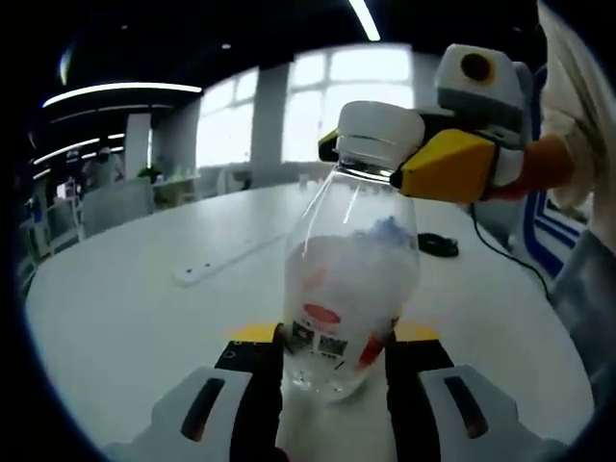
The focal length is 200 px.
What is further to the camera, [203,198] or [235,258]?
[203,198]

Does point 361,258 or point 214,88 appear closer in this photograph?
point 361,258

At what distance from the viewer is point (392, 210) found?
2.90 inches

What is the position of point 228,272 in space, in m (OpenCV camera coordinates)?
(-0.149, 0.053, 0.279)

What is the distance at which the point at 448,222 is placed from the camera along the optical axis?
658 mm

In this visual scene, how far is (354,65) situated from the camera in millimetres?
1976

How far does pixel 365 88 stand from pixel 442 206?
201.3 cm

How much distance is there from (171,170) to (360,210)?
224.27 inches

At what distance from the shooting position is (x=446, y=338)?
0.575ft

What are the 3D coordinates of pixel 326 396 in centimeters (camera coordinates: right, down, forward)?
(-0.1, 11.1, 11.2)

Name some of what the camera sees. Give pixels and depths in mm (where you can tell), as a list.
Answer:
- pale worktop [135,308]
- black cable [438,243]
- white strip [226,262]: 307 mm
- bottle [351,289]: 71 mm
- white screw cap [379,130]: 64 mm

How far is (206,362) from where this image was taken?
0.133 meters

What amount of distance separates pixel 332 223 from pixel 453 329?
0.213m

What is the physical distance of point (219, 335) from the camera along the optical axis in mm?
167

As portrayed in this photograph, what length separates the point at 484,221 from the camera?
4.933 feet

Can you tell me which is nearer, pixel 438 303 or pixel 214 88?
pixel 438 303

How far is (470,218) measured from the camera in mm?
766

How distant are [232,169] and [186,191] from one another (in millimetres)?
816
